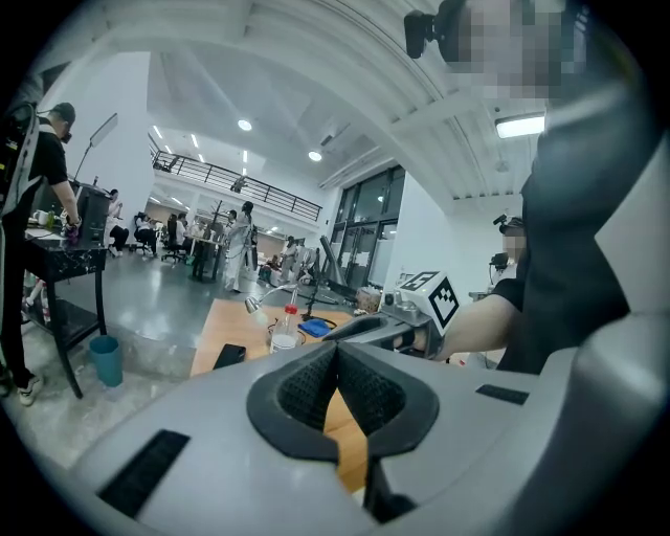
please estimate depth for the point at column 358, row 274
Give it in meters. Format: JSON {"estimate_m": 4.564}
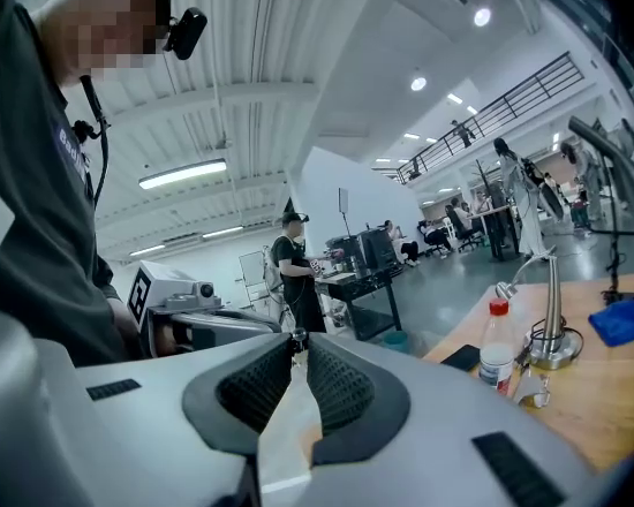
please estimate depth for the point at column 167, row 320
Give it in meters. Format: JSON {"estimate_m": 0.134}
